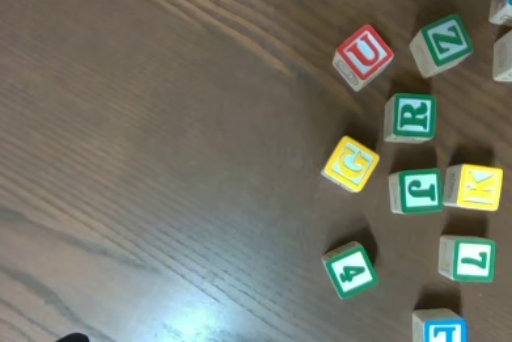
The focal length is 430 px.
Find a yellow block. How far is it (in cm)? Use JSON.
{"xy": [352, 161], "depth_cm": 29.9}
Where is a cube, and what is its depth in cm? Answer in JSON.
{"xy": [440, 45], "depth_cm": 29.7}
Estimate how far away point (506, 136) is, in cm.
33.0
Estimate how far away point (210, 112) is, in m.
0.33
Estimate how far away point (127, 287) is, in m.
0.33
